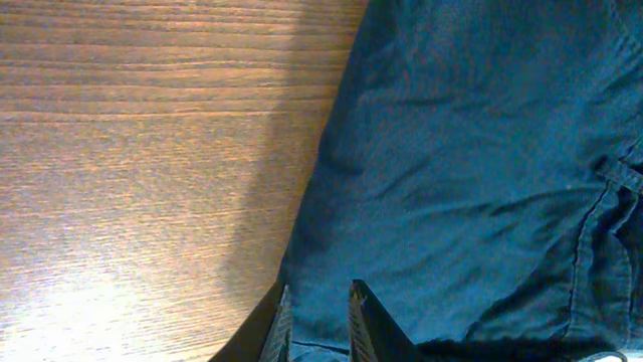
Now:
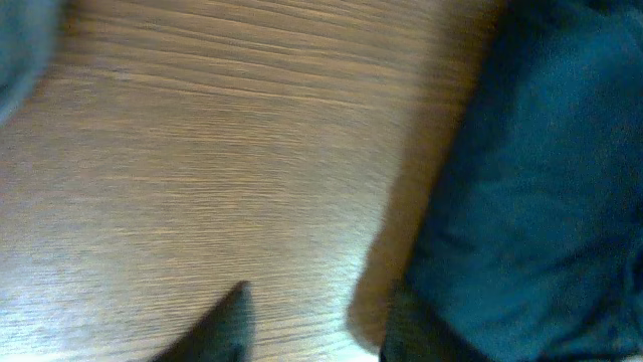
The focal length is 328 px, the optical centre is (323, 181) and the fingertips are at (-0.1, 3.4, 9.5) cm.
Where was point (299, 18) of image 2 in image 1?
[164, 32]
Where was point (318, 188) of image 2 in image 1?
[222, 204]
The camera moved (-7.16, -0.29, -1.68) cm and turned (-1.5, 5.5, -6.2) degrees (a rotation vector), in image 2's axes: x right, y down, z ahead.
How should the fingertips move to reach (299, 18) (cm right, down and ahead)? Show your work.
In image 1: (164, 32)
Lens distortion: small
Without the rotation = (164, 32) rotated by (1.5, -5.5, 6.2) degrees = (140, -6)
Parallax in x = 140 − 299 = -159 px
Pixels from centre = 140 − 323 = -183 px
Depth = (focal length × move right − pixels from centre × move ahead) ÷ parallax = (328 × (-7.16) − (-183) × (-1.68)) ÷ (-159) = (-2348.48 − 307.44) ÷ (-159) = -2655.92 ÷ (-159) = 16.7 cm
Right of the camera = (x − centre x) × depth ÷ focal length = (299 − 323) × 16.7 ÷ 328 = -1.2 cm
Down from the camera = (y − centre y) × depth ÷ focal length = (18 − 181) × 16.7 ÷ 328 = -8.3 cm
From the fingertips = (right, down, depth) − fingertips = (-1.2, -8.3, 16.7) − (-0.1, 3.4, 9.5) = (-1.1, -11.7, 7.2) cm
Would closing now pinch that exact spot? no
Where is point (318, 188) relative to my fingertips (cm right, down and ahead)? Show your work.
In image 1: (222, 204)
Lens distortion: small
Without the rotation = (222, 204) rotated by (1.5, -5.5, 6.2) degrees = (185, 183)
Parallax in x = 185 − 318 = -133 px
Pixels from centre = 185 − 323 = -138 px
Depth = (focal length × move right − pixels from centre × move ahead) ÷ parallax = (328 × (-7.16) − (-138) × (-1.68)) ÷ (-133) = (-2348.48 − 231.84) ÷ (-133) = -2580.32 ÷ (-133) = 19.4 cm
Right of the camera = (x − centre x) × depth ÷ focal length = (318 − 323) × 19.4 ÷ 328 = -0.3 cm
Down from the camera = (y − centre y) × depth ÷ focal length = (188 − 181) × 19.4 ÷ 328 = 0.4 cm
From the fingertips = (right, down, depth) − fingertips = (-0.3, 0.4, 19.4) − (-0.1, 3.4, 9.5) = (-0.2, -3.0, 9.9) cm
Would closing now pinch that exact spot? no
